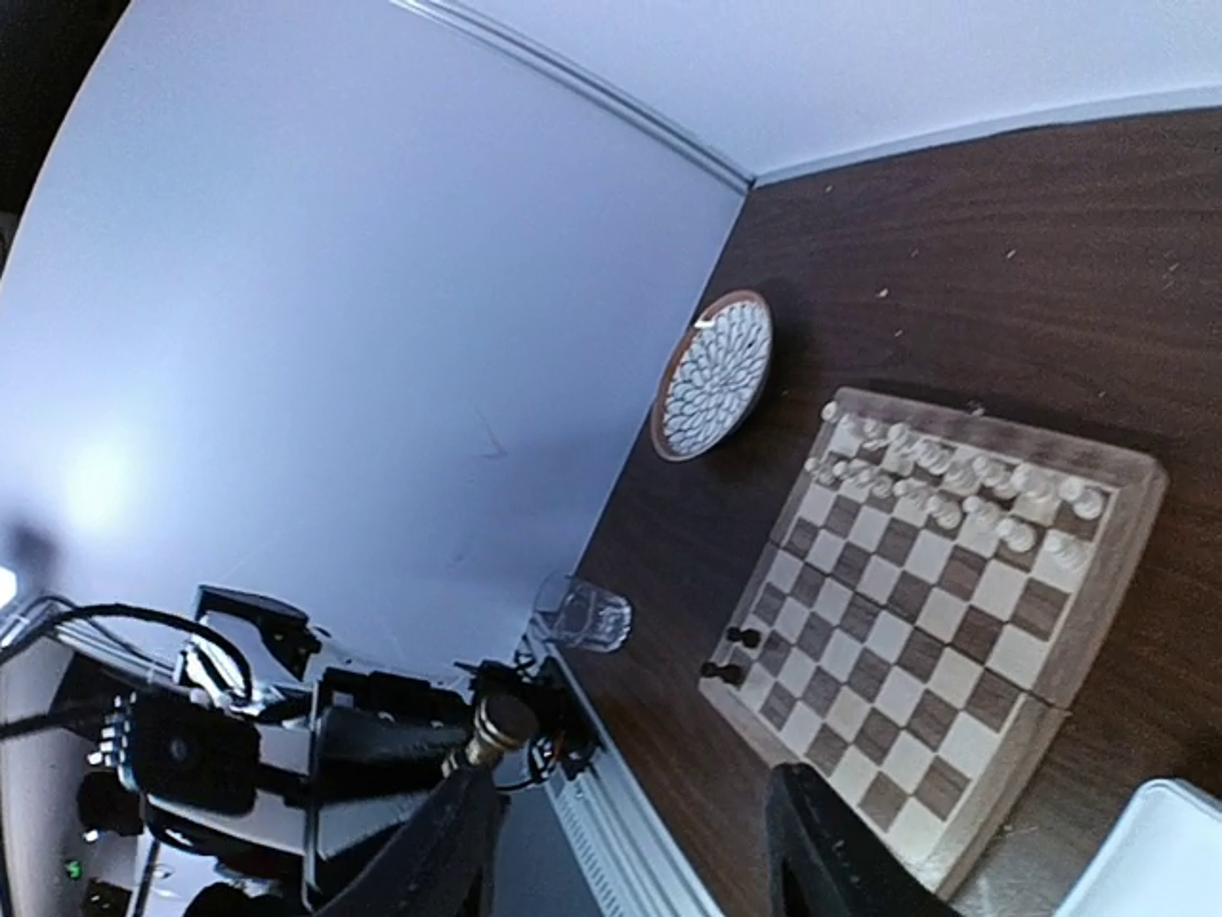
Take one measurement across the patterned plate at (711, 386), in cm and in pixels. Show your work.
Physical size ≈ 20.6 cm
Opposite edges: (673, 460), (755, 294)
Apparent size = √((755 − 673)² + (460 − 294)²) = 185 px
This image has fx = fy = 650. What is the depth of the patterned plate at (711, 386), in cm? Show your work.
Depth = focal length × physical size / apparent size = 650 × 20.6 / 185 = 72.4 cm
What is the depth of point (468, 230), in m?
0.805
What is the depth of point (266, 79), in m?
0.659
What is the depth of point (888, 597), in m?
0.402
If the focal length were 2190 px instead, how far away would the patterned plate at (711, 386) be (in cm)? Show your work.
Depth = focal length × physical size / apparent size = 2190 × 20.6 / 185 = 243.9 cm
